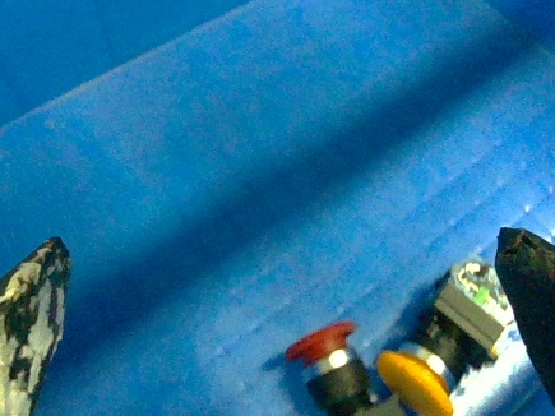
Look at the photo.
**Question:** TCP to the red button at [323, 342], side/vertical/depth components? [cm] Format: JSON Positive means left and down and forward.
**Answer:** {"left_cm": -2.7, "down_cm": 13.2, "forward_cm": 8.1}

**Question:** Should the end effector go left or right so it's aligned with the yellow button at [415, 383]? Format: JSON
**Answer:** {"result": "right"}

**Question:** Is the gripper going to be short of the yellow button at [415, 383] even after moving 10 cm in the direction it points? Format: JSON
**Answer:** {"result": false}

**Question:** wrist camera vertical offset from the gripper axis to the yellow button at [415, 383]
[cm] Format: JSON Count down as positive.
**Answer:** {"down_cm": 14.0}

